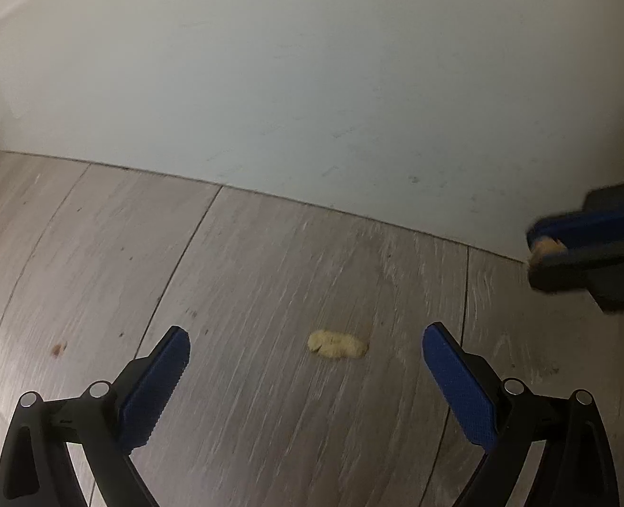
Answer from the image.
What depth does the camera see the spot at pixel [552, 199] at? Use a full sentence.
The spot at pixel [552, 199] sits 0.160 m from the camera.
The smooth white panel near [307, 71] — depth? Use a full sentence.
The camera sees the smooth white panel near [307, 71] at a depth of 0.155 m.
Which would the camera see as farther away: the grey wood-grain planks near [260, 436] or the spot at pixel [546, 308]? Use a full sentence.
Of the grey wood-grain planks near [260, 436] and the spot at pixel [546, 308], the one with the larger depth is the spot at pixel [546, 308].
distance from camera to the spot at pixel [165, 361]? Use a full sentence.
From the look of it, the spot at pixel [165, 361] is 0.088 m from the camera.
Estimate, in the real 3D scene, the distance from the smooth white panel near [307, 71] to the grey wood-grain planks near [260, 436]. Use a full sentence.
The segment joining the smooth white panel near [307, 71] and the grey wood-grain planks near [260, 436] has a length of 0.242 m.
The spot at pixel [352, 8]: more than 0.05 m from the lens or not? (Y/N)
Y.
